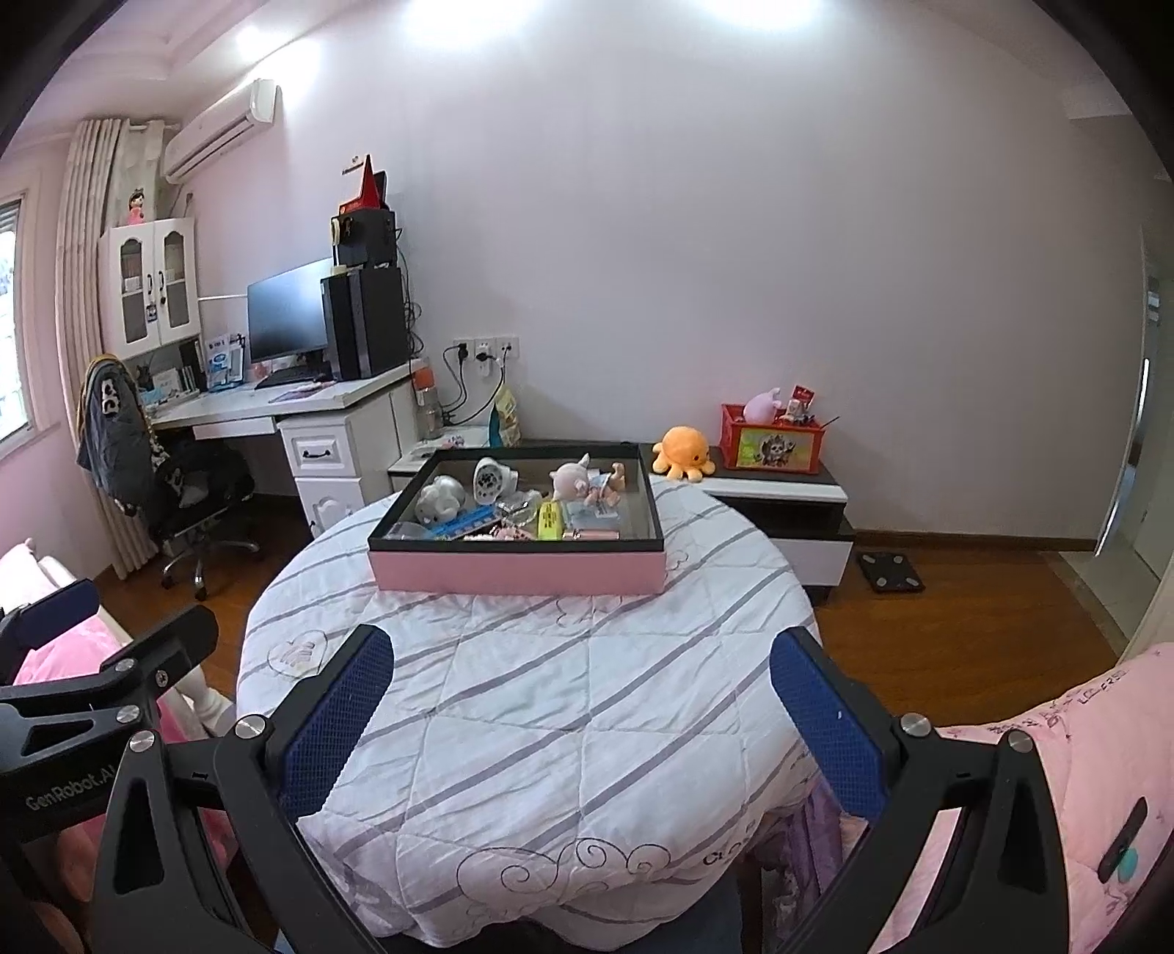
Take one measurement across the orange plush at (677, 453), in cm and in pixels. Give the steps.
Actual span ≈ 17.0 cm
Opposite edges: (653, 452), (708, 455)
Apparent span = √((708 − 653)² + (455 − 452)²) = 55 px
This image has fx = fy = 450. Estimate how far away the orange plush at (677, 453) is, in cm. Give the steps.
Depth = focal length × actual span / apparent span = 450 × 17.0 / 55 = 139.1 cm
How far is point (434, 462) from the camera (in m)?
0.583
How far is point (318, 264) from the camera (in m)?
1.320
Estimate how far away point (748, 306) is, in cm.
136.4
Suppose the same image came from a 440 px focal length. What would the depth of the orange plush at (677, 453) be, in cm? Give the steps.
Depth = focal length × actual span / apparent span = 440 × 17.0 / 55 = 136.0 cm
